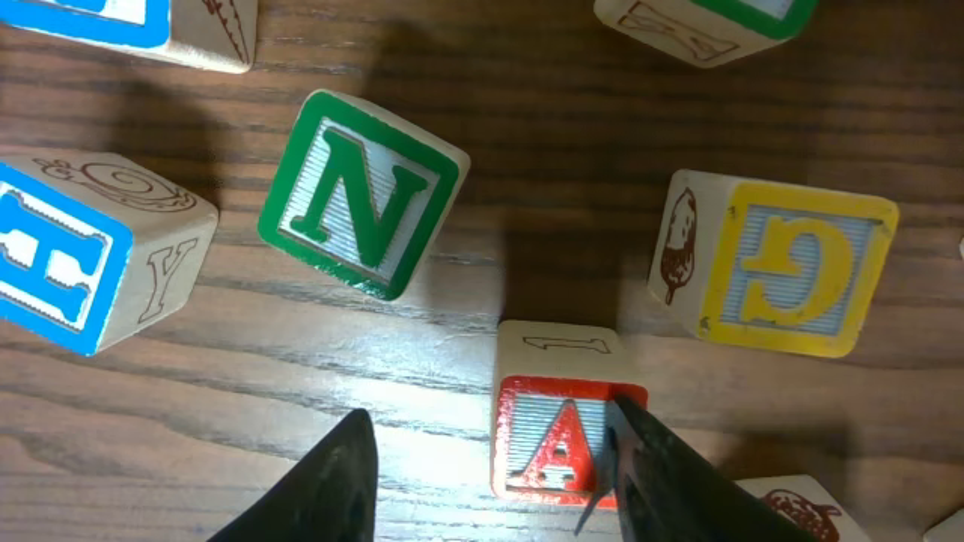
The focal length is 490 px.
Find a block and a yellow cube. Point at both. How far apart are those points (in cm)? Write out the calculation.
Block: at (106, 228), depth: about 9.0 cm
Yellow cube: at (771, 249), depth: about 8.6 cm
Offset across the image: about 12.1 cm
Depth offset = 9.0 - 8.6 = 0.4 cm
Distance = sqrt(offset across the image^2 + depth offset^2) = sqrt(12.1^2 + 0.4^2) = 12.1 cm
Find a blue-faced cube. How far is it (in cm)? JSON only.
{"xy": [192, 32], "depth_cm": 8.7}
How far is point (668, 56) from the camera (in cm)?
10.7
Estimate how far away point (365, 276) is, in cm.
9.1
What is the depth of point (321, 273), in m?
0.123
